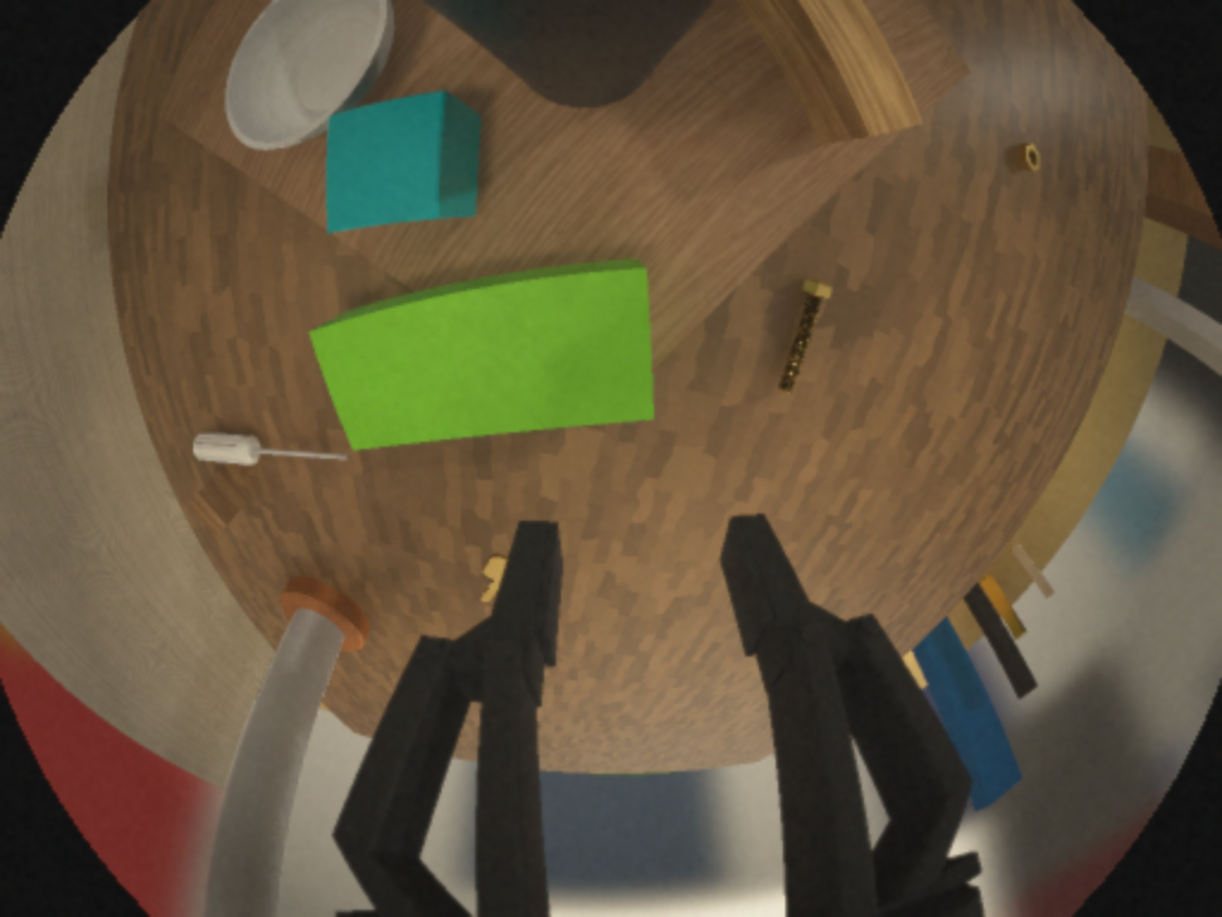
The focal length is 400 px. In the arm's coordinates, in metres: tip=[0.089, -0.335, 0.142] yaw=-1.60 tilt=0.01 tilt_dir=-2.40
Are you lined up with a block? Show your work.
Block: at (492, 357)
Where the gripper would land: (624, 396)
Error right in the picture ≈ -0.050 m
Error up in the picture ≈ 0.033 m
Picture right, in the arm's axes = (cos(yaw), sin(yaw)) = (cos(-1.60), sin(-1.60)) = (-0.029, -1.000)
Picture up, in the arm's axes = (-sin(yaw), cos(yaw)) = (1.000, -0.029)
Move = error right * picture right + error up * picture up = -0.050 * (-0.029, -1.000) + 0.033 * (1.000, -0.029) = (0.034, 0.049) m
Target = tip + move = (0.089, -0.335) + (0.034, 0.049) = (0.123, -0.286) m
Length of the move = sqrt(0.034^2 + 0.049^2) = 0.060 m
Lined up (within 0.02 m)? 0.060 >= 0.02, so no
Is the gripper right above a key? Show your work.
Key: at (495, 571)
Where the gripper would land: (624, 396)
Error right in the picture ≈ -0.083 m
Error up in the picture ≈ -0.120 m
Picture right, in the arm's axes = (cos(yaw), sin(yaw)) = (cos(-1.60), sin(-1.60)) = (-0.029, -1.000)
Picture up, in the arm's axes = (-sin(yaw), cos(yaw)) = (1.000, -0.029)
Move = error right * picture right + error up * picture up = -0.083 * (-0.029, -1.000) + (-0.120) * (1.000, -0.029) = (-0.118, 0.086) m
Target = tip + move = (0.089, -0.335) + (-0.118, 0.086) = (-0.029, -0.249) m
Length of the move = sqrt((-0.118)^2 + 0.086^2) = 0.146 m
Lined up (within 0.02 m)? 0.146 >= 0.02, so no
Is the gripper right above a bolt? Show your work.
Bolt: at (803, 333)
Where the gripper would land: (624, 396)
Error right in the picture ≈ 0.079 m
Error up in the picture ≈ 0.036 m
Picture right, in the arm's axes = (cos(yaw), sin(yaw)) = (cos(-1.60), sin(-1.60)) = (-0.029, -1.000)
Picture up, in the arm's axes = (-sin(yaw), cos(yaw)) = (1.000, -0.029)
Move = error right * picture right + error up * picture up = 0.079 * (-0.029, -1.000) + 0.036 * (1.000, -0.029) = (0.034, -0.080) m
Target = tip + move = (0.089, -0.335) + (0.034, -0.080) = (0.123, -0.415) m
Length of the move = sqrt(0.034^2 + (-0.080)^2) = 0.087 m
Lined up (within 0.02 m)? 0.087 >= 0.02, so no
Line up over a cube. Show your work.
Cube: at (402, 161)
Where the gripper would land: (624, 396)
Error right in the picture ≈ -0.071 m
Error up in the picture ≈ 0.106 m
Picture right, in the arm's axes = (cos(yaw), sin(yaw)) = (cos(-1.60), sin(-1.60)) = (-0.029, -1.000)
Picture up, in the arm's axes = (-sin(yaw), cos(yaw)) = (1.000, -0.029)
Move = error right * picture right + error up * picture up = -0.071 * (-0.029, -1.000) + 0.106 * (1.000, -0.029) = (0.108, 0.068) m
Target = tip + move = (0.089, -0.335) + (0.108, 0.068) = (0.197, -0.267) m
Length of the move = sqrt(0.108^2 + 0.068^2) = 0.128 m
Lined up before moving (within 0.02 m)? 0.128 >= 0.02, so no
